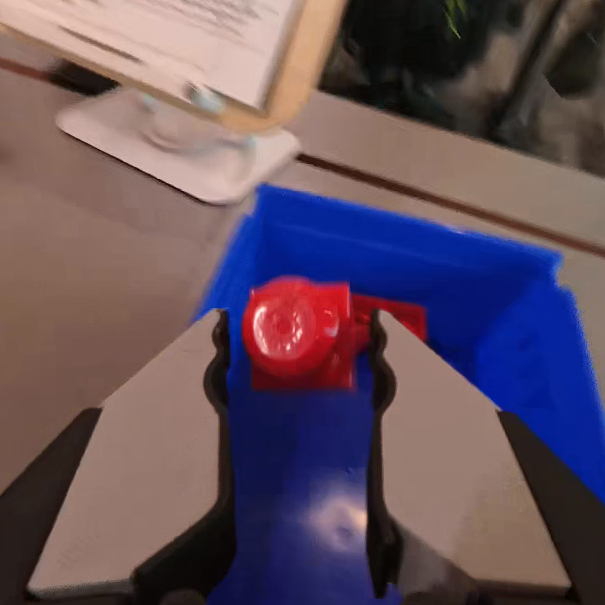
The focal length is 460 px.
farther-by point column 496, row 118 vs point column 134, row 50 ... 209.2 cm
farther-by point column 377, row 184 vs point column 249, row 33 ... 17.9 cm
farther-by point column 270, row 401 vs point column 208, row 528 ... 25.7 cm
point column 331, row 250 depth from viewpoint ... 34.4 cm
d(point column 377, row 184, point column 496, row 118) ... 227.3 cm
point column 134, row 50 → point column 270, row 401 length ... 28.6 cm
